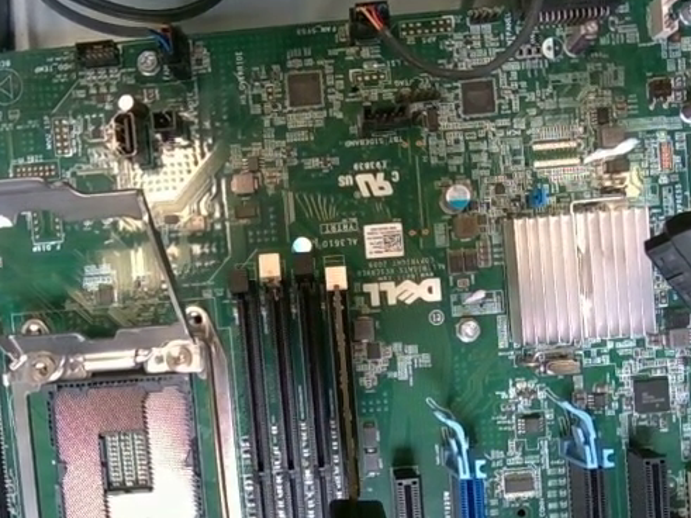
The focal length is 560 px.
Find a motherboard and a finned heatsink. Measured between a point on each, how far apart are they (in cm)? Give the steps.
Motherboard: at (204, 287), depth ≈ 19.3 cm
Finned heatsink: at (579, 268), depth ≈ 17.9 cm
Offset across the image ≈ 12.4 cm
Depth offset = 19.3 − 17.9 = 1.4 cm
Straight-line distance = √(offset across the image² + depth offset²) = √(12.4² + 1.4²) = 12.5 cm
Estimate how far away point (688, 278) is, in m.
0.130
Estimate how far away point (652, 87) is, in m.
0.186
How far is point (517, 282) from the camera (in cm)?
18.1
